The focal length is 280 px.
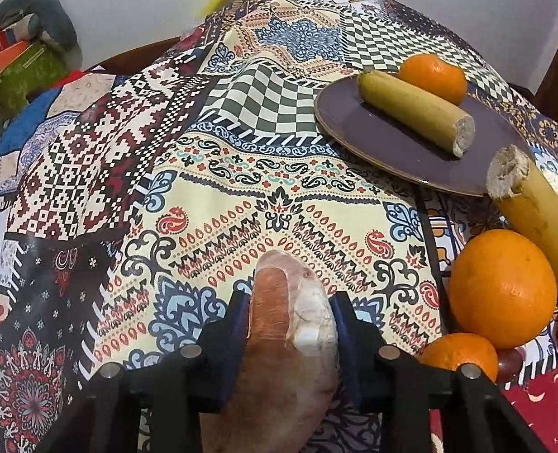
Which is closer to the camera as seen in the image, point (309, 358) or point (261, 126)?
point (309, 358)

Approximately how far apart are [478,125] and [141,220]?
279 millimetres

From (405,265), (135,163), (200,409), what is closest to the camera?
(200,409)

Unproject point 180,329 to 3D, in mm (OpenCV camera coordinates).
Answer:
(-43, 44, 108)

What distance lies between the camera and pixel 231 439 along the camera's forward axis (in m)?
0.076

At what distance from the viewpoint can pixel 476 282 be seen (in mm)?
96

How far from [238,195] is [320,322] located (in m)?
0.084

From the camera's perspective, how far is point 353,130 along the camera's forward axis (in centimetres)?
18.5

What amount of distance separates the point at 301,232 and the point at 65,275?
16.1 centimetres

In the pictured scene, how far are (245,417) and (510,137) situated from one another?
0.283m

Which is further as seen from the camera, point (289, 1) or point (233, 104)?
point (289, 1)

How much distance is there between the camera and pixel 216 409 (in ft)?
0.203

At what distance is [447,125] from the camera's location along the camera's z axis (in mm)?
157

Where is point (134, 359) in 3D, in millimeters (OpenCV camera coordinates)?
(-60, 55, 94)

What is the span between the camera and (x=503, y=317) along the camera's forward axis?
8.3 centimetres

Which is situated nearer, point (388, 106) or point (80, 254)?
point (80, 254)

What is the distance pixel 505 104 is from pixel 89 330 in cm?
44.2

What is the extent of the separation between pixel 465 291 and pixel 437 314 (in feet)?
0.075

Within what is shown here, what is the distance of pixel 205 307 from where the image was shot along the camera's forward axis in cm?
11.7

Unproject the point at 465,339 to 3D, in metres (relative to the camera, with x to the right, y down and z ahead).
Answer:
(0.075, 0.045, 0.087)

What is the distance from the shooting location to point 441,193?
6.37 inches

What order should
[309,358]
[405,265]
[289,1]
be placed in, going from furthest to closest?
[289,1], [405,265], [309,358]

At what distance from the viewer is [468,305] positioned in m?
0.097
